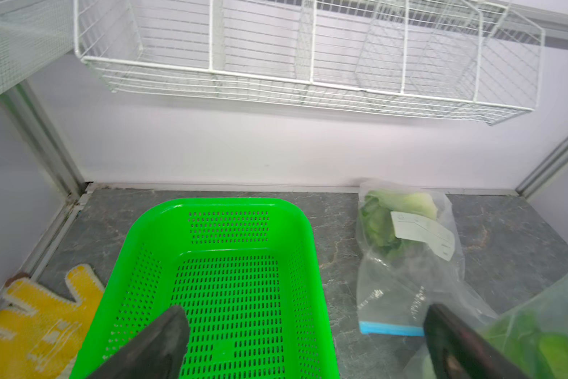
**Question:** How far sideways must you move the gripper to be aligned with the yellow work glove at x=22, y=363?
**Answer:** 0.349 m left.

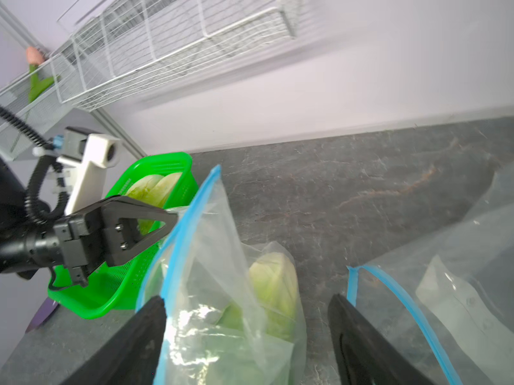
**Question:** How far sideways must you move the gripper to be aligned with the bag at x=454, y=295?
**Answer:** 0.260 m right.

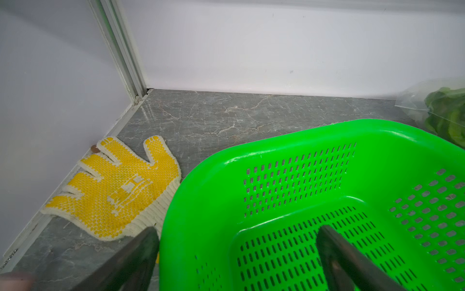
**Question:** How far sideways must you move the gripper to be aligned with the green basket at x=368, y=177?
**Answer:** 0.169 m right.

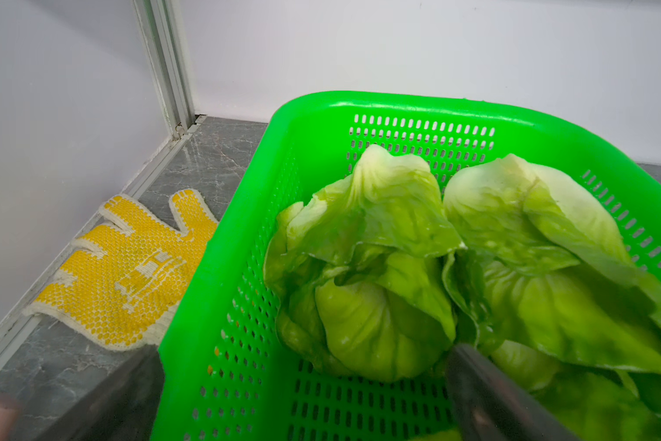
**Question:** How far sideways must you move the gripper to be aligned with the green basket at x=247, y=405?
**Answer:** 0.027 m left.

